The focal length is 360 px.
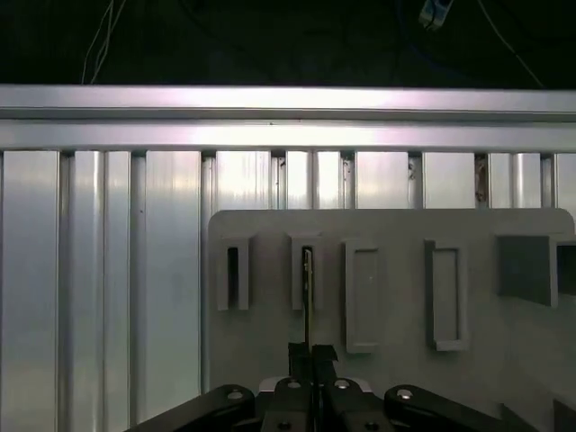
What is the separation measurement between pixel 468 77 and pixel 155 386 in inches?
46.46

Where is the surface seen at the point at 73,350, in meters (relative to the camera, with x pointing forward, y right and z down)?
(0.199, -0.120, 0.073)

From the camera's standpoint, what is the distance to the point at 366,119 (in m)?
0.21

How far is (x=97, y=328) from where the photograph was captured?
0.656 feet

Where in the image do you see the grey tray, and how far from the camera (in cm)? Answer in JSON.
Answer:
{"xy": [400, 297], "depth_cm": 19.6}

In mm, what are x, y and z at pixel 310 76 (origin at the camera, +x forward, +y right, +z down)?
(1043, 72, -426)

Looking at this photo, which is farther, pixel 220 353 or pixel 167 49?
pixel 167 49

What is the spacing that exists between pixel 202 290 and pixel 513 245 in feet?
0.55

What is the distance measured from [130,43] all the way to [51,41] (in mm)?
233

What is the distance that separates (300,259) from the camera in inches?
7.06

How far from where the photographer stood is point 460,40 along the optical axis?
1.06 metres

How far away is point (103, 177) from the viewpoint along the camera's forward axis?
20.4cm

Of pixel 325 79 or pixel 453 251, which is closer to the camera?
pixel 453 251

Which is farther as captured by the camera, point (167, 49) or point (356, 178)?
point (167, 49)

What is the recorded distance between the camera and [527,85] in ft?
3.49

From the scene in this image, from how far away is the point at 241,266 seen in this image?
17.4 cm

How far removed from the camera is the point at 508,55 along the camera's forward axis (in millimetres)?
1065

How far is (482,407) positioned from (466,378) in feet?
0.06
